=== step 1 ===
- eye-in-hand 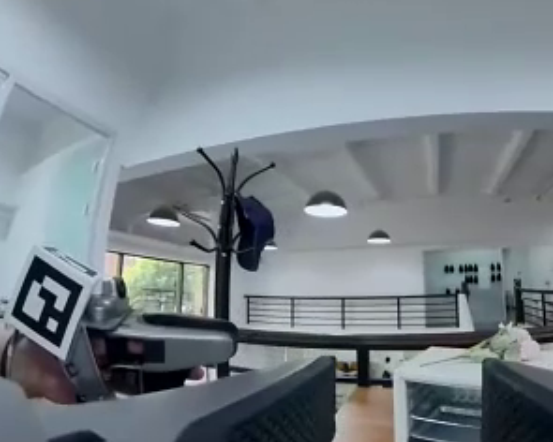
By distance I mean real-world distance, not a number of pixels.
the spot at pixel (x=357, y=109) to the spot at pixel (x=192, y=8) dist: 2.2m.
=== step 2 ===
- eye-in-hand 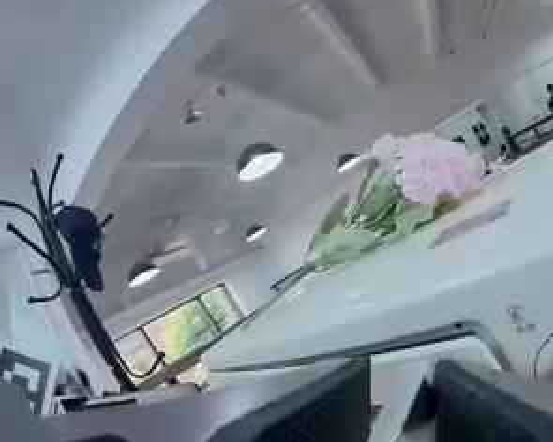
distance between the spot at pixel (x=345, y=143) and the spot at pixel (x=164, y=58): 5.2m.
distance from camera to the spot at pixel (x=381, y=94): 5.4m.
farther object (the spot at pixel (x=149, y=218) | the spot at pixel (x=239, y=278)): The spot at pixel (x=239, y=278).
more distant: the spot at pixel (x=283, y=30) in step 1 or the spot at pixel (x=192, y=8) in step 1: The spot at pixel (x=192, y=8) in step 1.
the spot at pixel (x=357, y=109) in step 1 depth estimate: 1.5m.
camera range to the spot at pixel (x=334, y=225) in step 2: 0.3m.
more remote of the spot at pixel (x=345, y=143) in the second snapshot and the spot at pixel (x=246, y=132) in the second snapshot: The spot at pixel (x=345, y=143) in the second snapshot.
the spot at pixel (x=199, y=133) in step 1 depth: 2.1m.
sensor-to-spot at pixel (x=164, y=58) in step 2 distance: 1.3m.
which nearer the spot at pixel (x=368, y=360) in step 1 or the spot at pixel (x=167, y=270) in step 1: The spot at pixel (x=368, y=360) in step 1.
